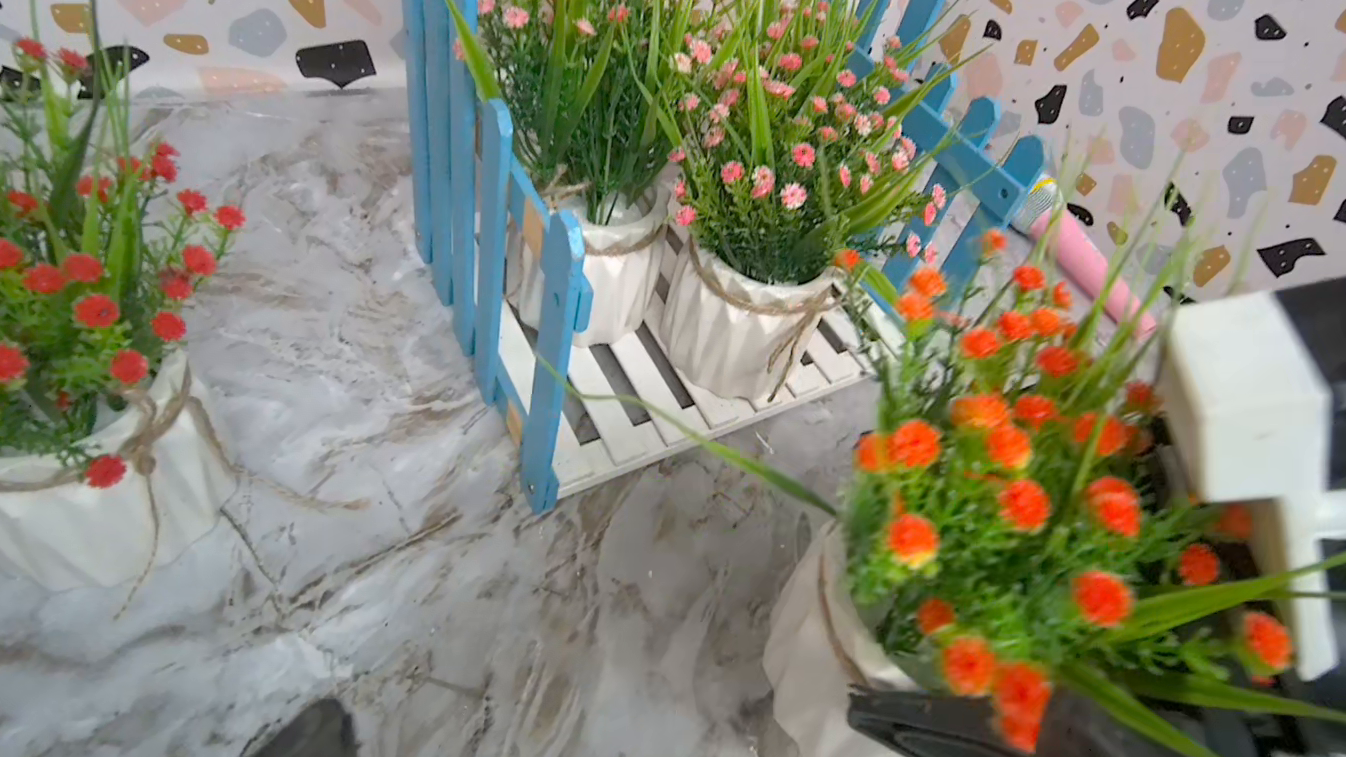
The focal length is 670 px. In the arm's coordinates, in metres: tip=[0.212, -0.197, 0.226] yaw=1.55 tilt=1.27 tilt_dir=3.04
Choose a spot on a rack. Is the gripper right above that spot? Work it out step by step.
Rack: at (598, 440)
Spot straight below the gripper: below the image
Offset right in the image ≈ -0.003 m
Offset up in the image ≈ 0.192 m
Image right, in the arm's axes = (cos(yaw), sin(yaw)) = (cos(1.55), sin(1.55)) = (0.021, 1.000)
Image up, in the arm's axes = (-sin(yaw), cos(yaw)) = (-1.000, 0.021)
Move = offset right * image right + offset up * image up = -0.003 * (0.021, 1.000) + 0.192 * (-1.000, 0.021) = (-0.192, 0.001) m
Goal = tip + move = (0.212, -0.197) + (-0.192, 0.001) = (0.020, -0.196) m
Distance to move = sqrt((-0.192)^2 + 0.001^2) = 0.192 m
Lined up (within 0.02 m)? 0.192 >= 0.02, so no
